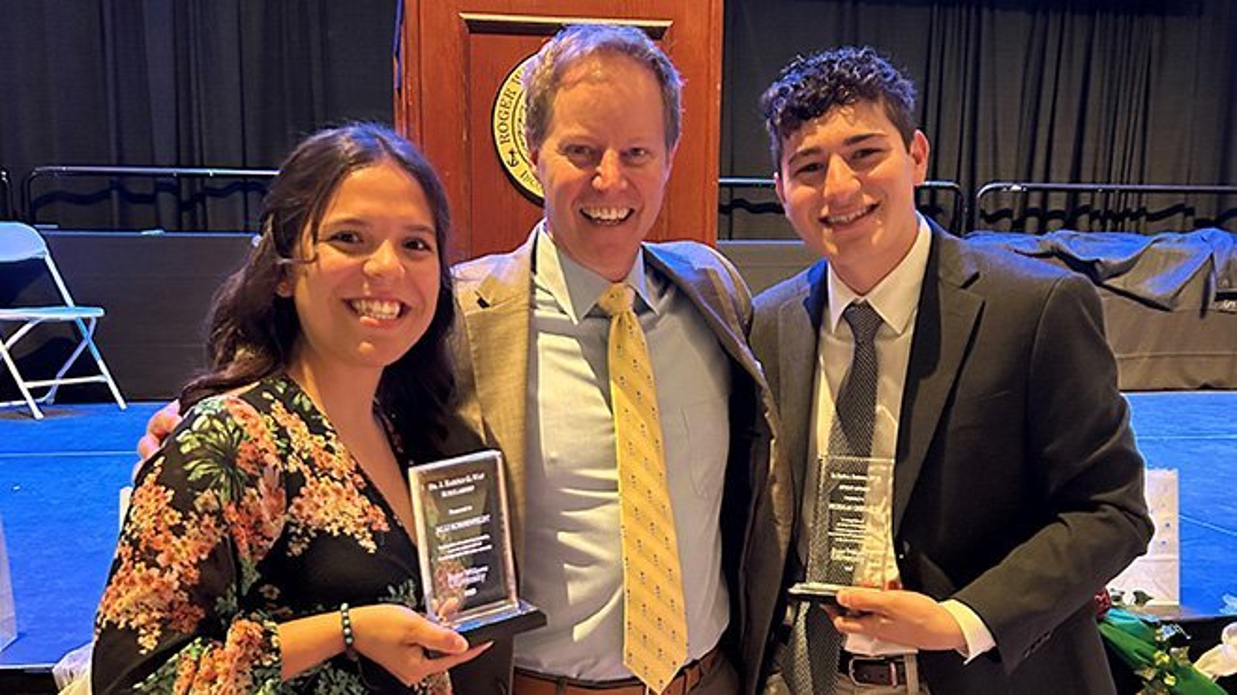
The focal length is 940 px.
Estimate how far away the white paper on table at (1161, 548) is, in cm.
245.1
